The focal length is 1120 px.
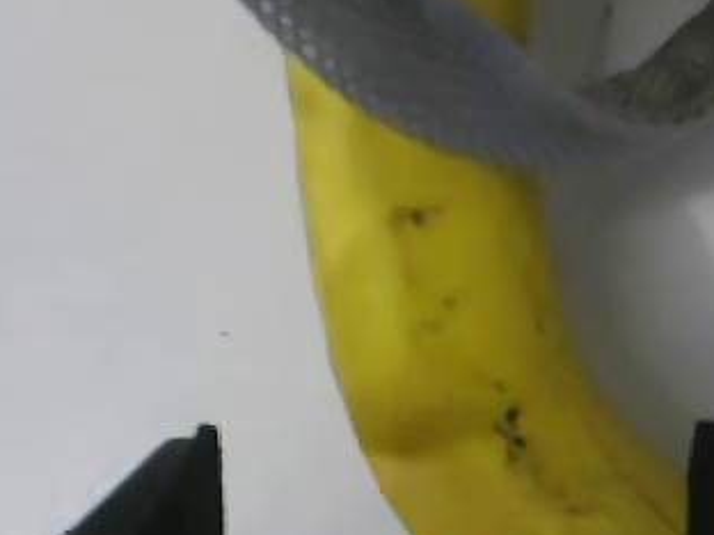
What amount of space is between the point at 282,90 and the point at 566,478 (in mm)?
77

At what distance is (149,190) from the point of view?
0.614ft

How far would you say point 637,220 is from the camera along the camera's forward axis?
0.174 metres

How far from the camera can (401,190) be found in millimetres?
139

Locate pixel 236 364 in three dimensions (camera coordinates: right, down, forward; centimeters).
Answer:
(-2.0, 1.6, 19.0)

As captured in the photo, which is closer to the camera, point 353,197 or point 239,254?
point 353,197

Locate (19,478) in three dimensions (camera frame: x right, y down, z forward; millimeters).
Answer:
(-58, 37, 201)

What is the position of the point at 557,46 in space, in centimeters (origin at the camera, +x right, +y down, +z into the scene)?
(3.1, -3.4, 17.1)

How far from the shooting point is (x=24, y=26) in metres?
0.185

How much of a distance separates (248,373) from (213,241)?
0.023m

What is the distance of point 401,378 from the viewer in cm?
14.2

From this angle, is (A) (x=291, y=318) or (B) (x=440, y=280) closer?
(B) (x=440, y=280)

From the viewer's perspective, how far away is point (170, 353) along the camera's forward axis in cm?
19.2

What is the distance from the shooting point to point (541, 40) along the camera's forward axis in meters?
0.171

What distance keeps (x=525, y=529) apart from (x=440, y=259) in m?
0.038

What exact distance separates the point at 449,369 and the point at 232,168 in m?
0.060

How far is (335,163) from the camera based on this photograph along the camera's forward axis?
0.466ft

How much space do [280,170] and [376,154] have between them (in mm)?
46

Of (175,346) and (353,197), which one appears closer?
(353,197)

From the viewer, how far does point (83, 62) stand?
185mm
